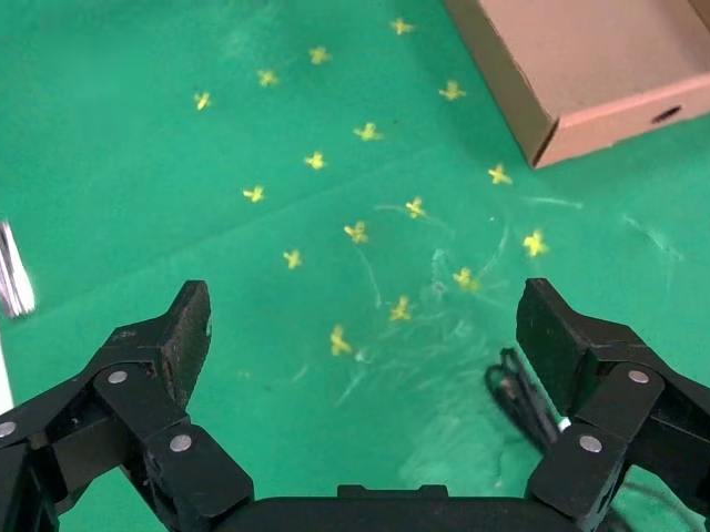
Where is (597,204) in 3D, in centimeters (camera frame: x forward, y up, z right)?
(33.7, 4.2, 16.5)

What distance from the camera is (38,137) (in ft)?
1.158

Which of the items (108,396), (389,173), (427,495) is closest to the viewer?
(427,495)

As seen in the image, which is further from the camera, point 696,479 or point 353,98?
point 353,98

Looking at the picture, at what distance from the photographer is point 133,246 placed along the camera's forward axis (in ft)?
1.070

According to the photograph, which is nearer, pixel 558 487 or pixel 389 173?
pixel 558 487

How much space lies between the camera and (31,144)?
0.351 meters

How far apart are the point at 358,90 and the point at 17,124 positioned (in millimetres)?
262

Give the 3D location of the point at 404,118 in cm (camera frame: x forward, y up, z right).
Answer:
(36.2, 11.0, 3.6)

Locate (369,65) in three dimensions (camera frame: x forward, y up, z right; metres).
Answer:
(0.377, 0.155, 0.011)

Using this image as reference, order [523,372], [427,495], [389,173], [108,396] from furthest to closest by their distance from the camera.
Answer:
1. [389,173]
2. [523,372]
3. [108,396]
4. [427,495]

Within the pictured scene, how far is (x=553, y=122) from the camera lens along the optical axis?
29.6 cm

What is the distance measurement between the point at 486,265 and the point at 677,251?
12.5 cm

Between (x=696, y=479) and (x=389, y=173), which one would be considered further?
(x=389, y=173)

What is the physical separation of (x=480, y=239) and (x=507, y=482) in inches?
5.96

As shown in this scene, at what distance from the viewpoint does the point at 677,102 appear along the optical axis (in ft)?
1.036

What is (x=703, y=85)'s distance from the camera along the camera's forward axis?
11.99 inches

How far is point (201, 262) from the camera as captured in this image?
1.062 feet

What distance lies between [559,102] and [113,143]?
33.0cm

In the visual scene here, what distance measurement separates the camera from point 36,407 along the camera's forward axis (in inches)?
3.53

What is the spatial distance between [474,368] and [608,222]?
0.453 feet

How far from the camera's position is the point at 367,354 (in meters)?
0.306

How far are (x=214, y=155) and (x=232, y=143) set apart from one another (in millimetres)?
16
